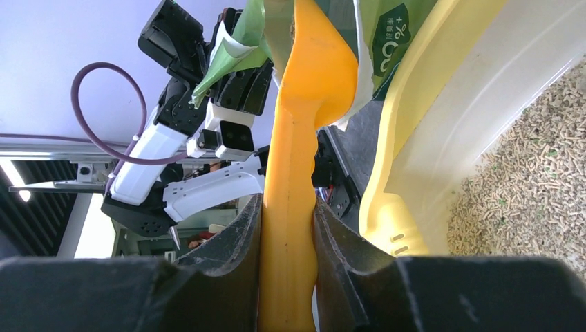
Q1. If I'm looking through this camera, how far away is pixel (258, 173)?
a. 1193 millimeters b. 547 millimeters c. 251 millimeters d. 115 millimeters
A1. b

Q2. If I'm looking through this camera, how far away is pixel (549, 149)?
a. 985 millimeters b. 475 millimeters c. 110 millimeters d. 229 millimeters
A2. d

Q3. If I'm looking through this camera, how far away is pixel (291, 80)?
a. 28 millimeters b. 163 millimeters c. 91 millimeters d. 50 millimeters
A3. b

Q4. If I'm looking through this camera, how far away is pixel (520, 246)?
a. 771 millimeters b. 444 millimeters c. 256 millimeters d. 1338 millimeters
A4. c

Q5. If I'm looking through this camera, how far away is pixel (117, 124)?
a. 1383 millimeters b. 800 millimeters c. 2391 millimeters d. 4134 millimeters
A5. b

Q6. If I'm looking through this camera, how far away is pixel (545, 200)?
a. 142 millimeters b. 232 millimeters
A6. b

